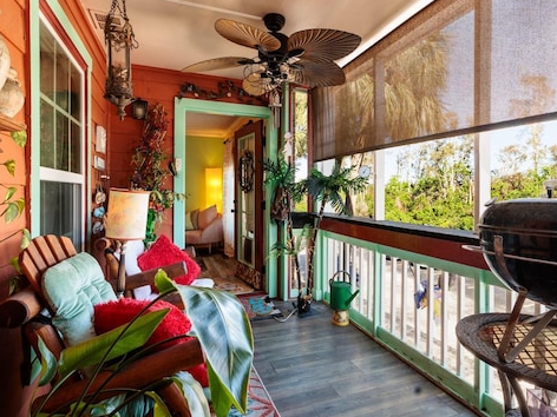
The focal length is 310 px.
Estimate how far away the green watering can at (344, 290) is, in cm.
294.7
